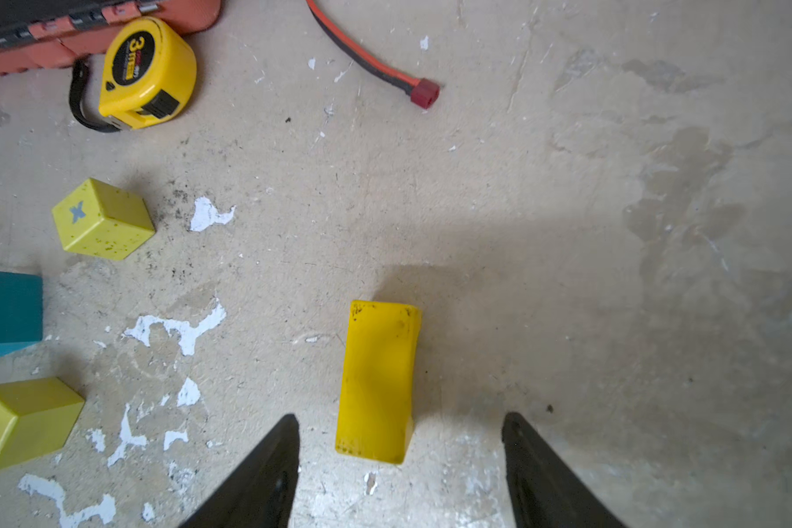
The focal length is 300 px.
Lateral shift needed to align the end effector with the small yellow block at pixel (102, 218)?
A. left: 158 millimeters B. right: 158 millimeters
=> A
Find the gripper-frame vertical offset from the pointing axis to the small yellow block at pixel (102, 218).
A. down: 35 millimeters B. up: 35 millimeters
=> B
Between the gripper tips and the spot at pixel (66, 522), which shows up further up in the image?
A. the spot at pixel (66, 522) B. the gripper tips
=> B
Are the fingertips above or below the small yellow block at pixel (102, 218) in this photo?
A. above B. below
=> B
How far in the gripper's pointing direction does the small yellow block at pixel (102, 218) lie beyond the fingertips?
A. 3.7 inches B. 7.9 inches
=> A
